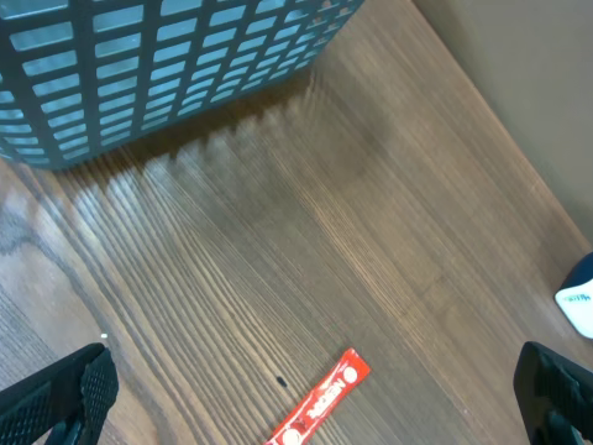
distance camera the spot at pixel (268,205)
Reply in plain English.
Estimated at 440 millimetres.
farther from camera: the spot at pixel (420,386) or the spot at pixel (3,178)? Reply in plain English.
the spot at pixel (420,386)
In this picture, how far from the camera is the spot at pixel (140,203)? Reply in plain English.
Maybe 392 millimetres.
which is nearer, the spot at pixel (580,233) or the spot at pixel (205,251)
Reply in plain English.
The spot at pixel (205,251).
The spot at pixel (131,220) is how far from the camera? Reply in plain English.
Maybe 385 millimetres.
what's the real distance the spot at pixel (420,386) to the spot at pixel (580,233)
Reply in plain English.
Approximately 400 millimetres.
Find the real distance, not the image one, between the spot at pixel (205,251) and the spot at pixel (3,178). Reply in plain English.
About 184 millimetres apart.
